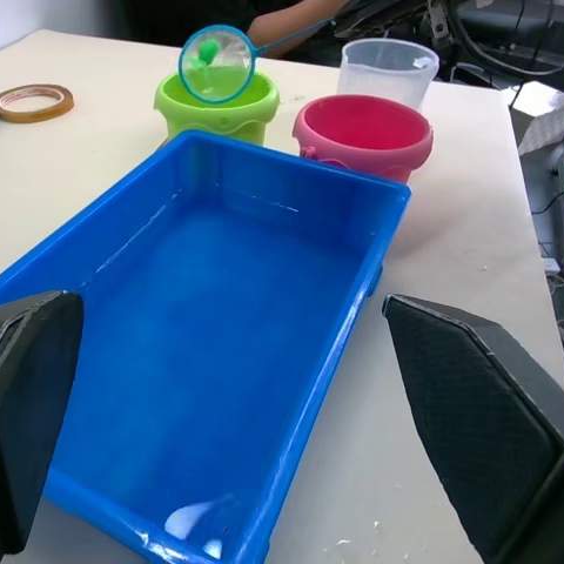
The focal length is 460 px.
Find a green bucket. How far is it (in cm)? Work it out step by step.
Location: (240, 118)
Endpoints: (155, 101), (276, 109)
Apparent span = √((276 − 155)² + (109 − 101)²) = 121 px
True span ≈ 10.0 cm
Distance = focal length × true span / apparent span = 460 × 10.0 / 121 = 38.0 cm
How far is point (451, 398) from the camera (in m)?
0.07
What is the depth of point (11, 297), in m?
0.23
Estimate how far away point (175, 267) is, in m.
0.33
